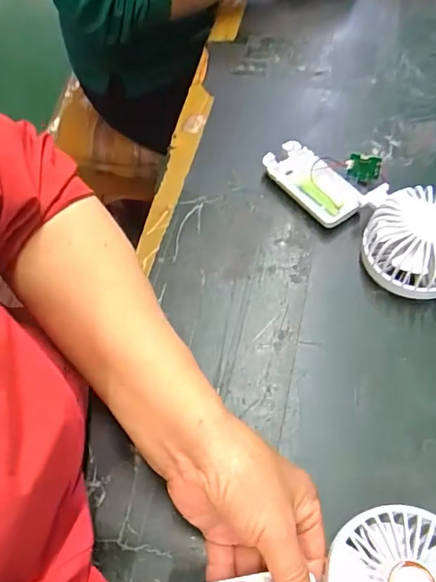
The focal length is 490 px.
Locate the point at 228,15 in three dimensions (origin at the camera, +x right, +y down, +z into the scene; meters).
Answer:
(0.012, -0.307, 0.596)

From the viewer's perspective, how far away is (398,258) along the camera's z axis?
38.0 cm

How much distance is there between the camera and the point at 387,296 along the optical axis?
0.400m

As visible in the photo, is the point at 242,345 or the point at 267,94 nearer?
the point at 242,345

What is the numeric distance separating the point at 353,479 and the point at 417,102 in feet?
1.233

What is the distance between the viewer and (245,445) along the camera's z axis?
26.0 cm

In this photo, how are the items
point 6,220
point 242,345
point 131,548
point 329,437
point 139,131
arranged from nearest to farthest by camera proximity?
point 6,220, point 131,548, point 329,437, point 242,345, point 139,131

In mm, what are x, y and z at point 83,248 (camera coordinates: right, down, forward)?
(-81, -24, 298)

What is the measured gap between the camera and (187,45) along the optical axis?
637 mm

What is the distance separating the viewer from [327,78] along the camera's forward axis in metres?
0.534

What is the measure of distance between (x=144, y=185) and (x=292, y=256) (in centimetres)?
45.6

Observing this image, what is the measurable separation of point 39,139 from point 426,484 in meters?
0.333

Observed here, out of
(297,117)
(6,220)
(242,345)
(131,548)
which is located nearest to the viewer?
(6,220)

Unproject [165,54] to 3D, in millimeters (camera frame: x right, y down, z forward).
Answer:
(-66, -289, 648)

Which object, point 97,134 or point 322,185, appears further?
point 97,134

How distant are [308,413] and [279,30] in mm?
429

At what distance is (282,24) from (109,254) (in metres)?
0.407

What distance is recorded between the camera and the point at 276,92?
20.79 inches

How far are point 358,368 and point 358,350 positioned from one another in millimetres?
15

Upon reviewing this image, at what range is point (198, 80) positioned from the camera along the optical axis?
55.0 centimetres

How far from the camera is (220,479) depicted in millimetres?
253

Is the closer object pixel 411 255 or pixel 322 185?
pixel 411 255

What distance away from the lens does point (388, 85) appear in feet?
1.729
